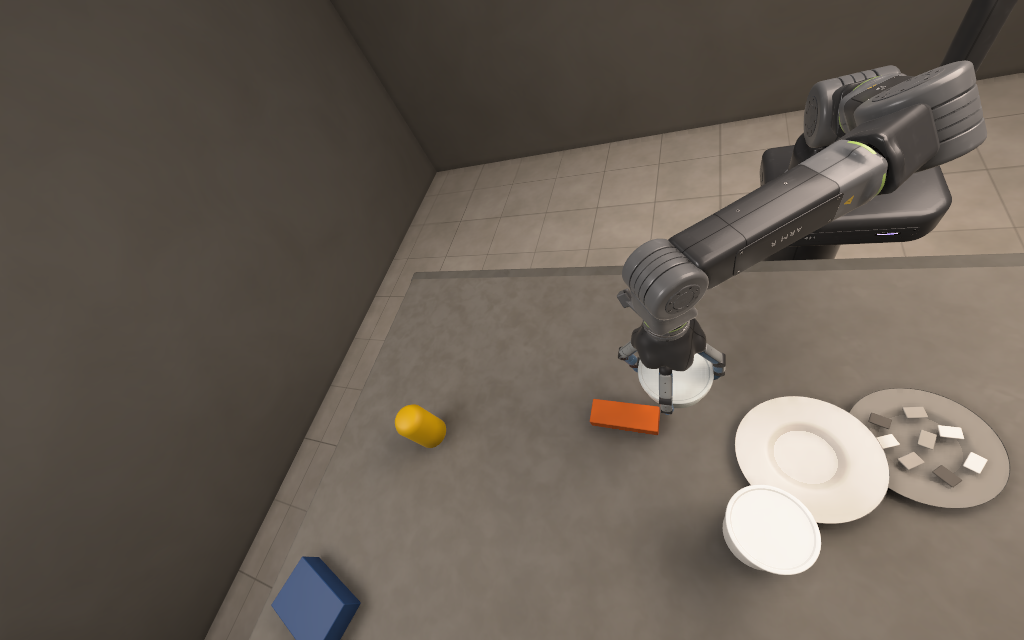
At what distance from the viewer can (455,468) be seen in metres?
0.852

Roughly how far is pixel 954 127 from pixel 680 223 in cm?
163.0

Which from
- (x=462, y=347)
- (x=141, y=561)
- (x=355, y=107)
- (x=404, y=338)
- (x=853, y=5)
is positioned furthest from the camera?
(x=355, y=107)

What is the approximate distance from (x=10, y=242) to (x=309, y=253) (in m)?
1.039

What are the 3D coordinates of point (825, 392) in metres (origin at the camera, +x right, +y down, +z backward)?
(0.555, 0.128, -0.675)

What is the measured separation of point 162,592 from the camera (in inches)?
62.12

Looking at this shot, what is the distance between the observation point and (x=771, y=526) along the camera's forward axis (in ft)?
1.641

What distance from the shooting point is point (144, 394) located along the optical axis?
1.507 m

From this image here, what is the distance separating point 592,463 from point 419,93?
2677mm

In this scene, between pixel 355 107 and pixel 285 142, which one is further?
pixel 355 107

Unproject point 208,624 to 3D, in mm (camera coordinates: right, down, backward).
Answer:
(-1379, 1384, -1733)

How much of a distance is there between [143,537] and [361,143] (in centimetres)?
225.0

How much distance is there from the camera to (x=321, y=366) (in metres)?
2.220

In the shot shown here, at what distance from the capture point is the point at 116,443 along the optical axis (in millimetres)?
1438

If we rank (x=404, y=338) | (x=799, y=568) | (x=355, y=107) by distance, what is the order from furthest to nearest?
(x=355, y=107)
(x=404, y=338)
(x=799, y=568)

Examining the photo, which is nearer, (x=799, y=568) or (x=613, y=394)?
(x=799, y=568)

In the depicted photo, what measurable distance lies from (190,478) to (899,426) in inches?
91.63

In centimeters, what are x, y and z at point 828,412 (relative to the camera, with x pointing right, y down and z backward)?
(53.0, 15.5, -63.8)

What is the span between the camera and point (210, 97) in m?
1.680

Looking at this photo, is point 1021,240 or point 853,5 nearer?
point 1021,240

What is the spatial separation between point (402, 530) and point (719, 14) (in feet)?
8.133

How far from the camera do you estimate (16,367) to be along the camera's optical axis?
1221 mm

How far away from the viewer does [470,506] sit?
79.6 centimetres
